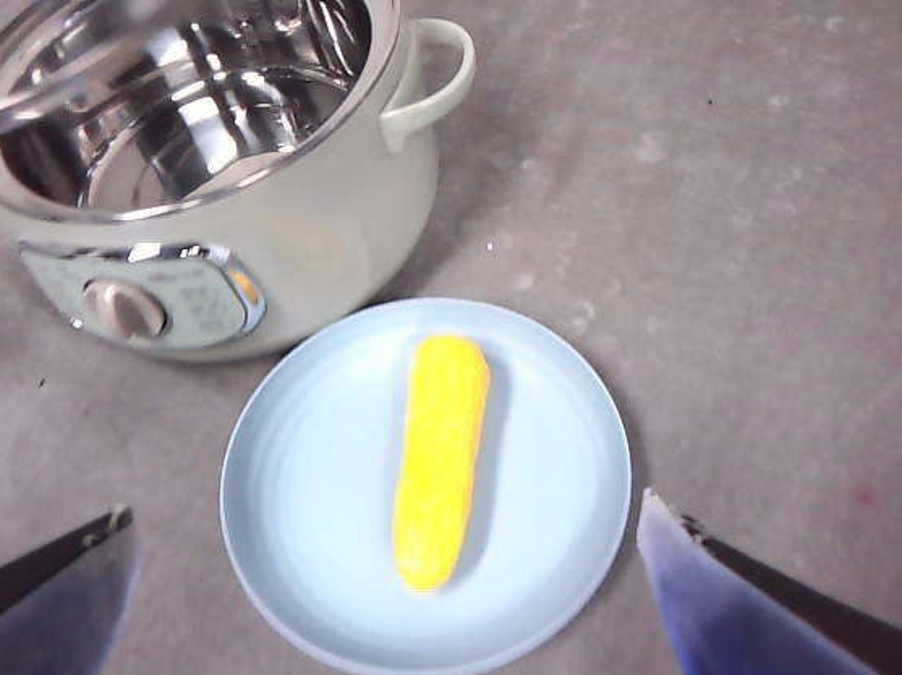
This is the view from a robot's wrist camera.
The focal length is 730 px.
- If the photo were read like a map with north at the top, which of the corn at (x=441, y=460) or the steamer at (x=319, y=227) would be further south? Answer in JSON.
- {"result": "the corn"}
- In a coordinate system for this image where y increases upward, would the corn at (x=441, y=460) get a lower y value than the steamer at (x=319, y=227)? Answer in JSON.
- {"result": "yes"}
